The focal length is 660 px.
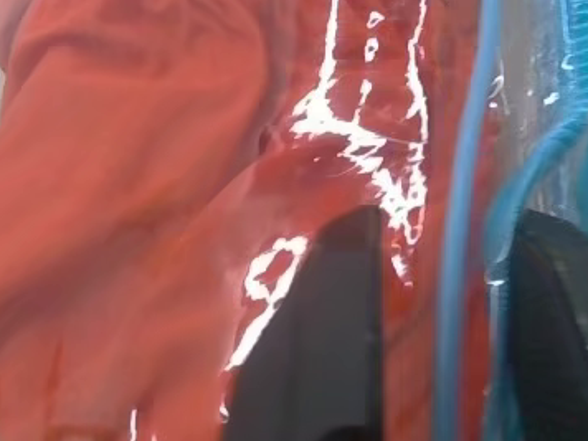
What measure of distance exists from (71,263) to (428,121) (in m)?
0.084

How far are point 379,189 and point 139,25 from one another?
8.3cm

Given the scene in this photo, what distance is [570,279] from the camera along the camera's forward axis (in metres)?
0.069

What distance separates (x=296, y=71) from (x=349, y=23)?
1.5 cm

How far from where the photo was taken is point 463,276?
3.25 inches

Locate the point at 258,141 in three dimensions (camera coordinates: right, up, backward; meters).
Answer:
(-0.007, 0.017, -0.137)

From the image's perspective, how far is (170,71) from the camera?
15.4cm

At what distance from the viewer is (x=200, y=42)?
15.2cm

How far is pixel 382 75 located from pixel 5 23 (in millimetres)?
118

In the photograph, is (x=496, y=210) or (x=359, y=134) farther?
(x=359, y=134)

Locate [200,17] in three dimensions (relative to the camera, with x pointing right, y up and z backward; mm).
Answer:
(-22, 48, -153)

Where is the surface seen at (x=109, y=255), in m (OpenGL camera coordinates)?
(-0.039, -0.007, -0.146)

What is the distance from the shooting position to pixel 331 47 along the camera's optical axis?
132 mm

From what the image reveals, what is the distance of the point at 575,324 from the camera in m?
0.065

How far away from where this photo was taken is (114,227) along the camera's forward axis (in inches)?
5.76

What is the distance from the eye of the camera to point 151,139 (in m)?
0.149

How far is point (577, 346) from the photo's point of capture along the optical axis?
0.210ft

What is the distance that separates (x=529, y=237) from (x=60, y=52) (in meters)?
0.134

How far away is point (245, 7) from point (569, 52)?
0.076 meters

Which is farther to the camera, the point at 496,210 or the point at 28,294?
the point at 28,294
